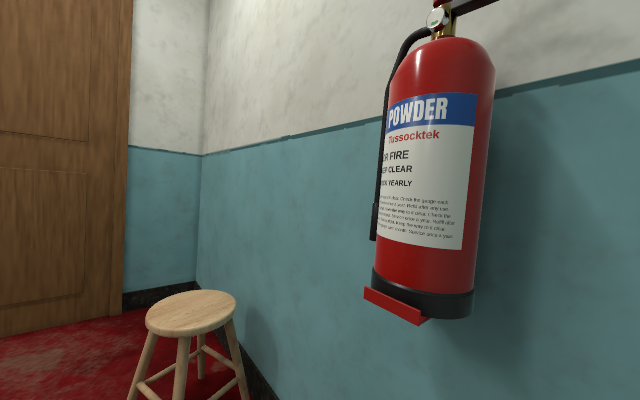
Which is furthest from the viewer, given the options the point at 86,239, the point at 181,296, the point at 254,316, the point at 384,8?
the point at 86,239

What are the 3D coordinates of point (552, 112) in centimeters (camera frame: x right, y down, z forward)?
(33.4, -12.6, 34.2)

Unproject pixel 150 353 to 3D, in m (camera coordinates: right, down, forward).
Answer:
(-0.597, 0.540, 0.838)

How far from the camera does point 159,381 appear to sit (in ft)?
3.496

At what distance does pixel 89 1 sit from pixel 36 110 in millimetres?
688

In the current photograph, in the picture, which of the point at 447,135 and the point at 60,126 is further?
the point at 60,126

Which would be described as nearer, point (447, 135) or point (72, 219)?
point (447, 135)

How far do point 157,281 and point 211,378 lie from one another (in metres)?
0.912

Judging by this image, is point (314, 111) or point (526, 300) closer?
point (526, 300)

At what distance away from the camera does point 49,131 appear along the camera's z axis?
50.90 inches

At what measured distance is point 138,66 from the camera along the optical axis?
5.002 ft

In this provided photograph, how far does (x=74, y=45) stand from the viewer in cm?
132.5

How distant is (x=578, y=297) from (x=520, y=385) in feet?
0.532

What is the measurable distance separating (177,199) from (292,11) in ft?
4.712

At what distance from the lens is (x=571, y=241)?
324 millimetres

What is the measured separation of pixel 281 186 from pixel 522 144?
71.2 cm

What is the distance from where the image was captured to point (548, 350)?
339 mm

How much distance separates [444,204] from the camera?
30.8cm

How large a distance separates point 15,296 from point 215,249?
3.307 feet

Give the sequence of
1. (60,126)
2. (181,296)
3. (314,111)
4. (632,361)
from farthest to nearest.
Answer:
1. (60,126)
2. (181,296)
3. (314,111)
4. (632,361)

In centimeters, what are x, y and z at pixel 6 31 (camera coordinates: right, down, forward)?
(-154.7, -83.2, 117.5)

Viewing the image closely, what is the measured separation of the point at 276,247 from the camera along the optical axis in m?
0.926

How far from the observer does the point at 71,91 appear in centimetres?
133.2
